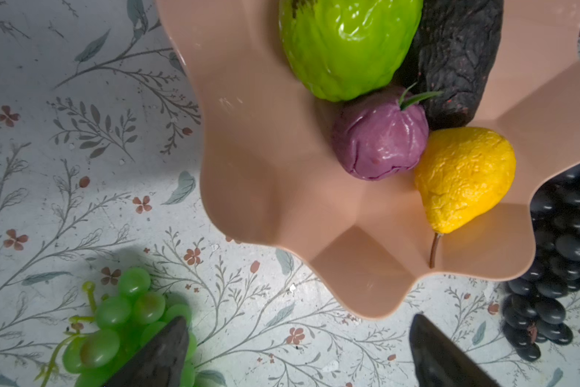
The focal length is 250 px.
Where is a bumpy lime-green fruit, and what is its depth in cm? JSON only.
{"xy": [349, 10], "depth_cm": 10.6}
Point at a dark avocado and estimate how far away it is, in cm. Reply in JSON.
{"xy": [450, 59], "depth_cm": 13.9}
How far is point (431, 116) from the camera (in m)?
0.158
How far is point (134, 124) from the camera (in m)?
0.168
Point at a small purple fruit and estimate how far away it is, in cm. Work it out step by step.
Location: (381, 130)
Edge pixels: (334, 124), (426, 141)
Size in pixels = sqrt((426 - 334)^2 + (141 - 124)^2) = 94 px
True size ≈ 5.3 cm
Depth = focal length * true size / size in pixels = 250 * 5.3 / 94 = 14.1 cm
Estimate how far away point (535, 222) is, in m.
0.195
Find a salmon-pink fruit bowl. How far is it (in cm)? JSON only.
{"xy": [281, 197], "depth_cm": 15.2}
